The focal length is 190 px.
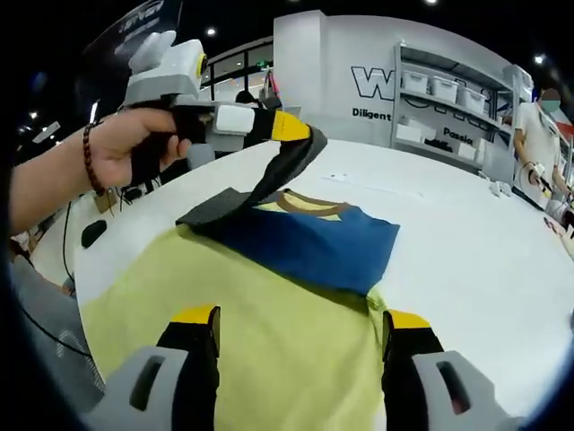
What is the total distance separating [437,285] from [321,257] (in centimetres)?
15.7

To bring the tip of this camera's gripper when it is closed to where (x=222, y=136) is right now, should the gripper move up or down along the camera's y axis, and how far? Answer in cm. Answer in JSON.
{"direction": "up", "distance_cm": 12.2}

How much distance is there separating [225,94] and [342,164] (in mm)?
4145

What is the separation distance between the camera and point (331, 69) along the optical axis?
194.9 centimetres

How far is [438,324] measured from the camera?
0.139 metres

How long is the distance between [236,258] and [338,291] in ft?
0.432

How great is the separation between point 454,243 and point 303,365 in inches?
11.78

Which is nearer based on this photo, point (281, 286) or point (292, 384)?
point (292, 384)

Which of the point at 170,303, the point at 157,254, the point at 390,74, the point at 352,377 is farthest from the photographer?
the point at 390,74

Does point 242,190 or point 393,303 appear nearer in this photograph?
point 393,303

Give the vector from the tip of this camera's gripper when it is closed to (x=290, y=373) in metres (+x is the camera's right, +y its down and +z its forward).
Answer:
(-0.017, 0.065, -0.009)

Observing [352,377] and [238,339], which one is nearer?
[352,377]

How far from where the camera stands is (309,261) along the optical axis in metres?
0.222

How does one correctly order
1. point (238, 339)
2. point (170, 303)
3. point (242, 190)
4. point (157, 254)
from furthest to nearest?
point (242, 190) > point (157, 254) > point (170, 303) > point (238, 339)

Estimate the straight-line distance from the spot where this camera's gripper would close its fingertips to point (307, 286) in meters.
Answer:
0.069

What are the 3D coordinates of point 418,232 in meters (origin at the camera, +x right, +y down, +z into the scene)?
(0.203, 0.013, 0.272)

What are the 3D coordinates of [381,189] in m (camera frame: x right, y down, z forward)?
(0.196, -0.080, 0.406)

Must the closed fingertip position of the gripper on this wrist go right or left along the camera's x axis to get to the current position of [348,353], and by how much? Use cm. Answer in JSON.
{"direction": "right", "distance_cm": 3.3}

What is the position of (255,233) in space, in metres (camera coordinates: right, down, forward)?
(-0.060, 0.014, 0.269)

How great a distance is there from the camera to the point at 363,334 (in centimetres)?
14.5

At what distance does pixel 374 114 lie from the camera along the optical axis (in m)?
2.080

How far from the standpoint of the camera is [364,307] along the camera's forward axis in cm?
17.0

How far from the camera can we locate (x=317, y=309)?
6.76 inches

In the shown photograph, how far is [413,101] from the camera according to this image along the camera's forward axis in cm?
172.4

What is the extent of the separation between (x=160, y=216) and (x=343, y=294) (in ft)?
1.241

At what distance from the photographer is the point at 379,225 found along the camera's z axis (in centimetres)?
27.6

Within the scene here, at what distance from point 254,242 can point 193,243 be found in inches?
3.82
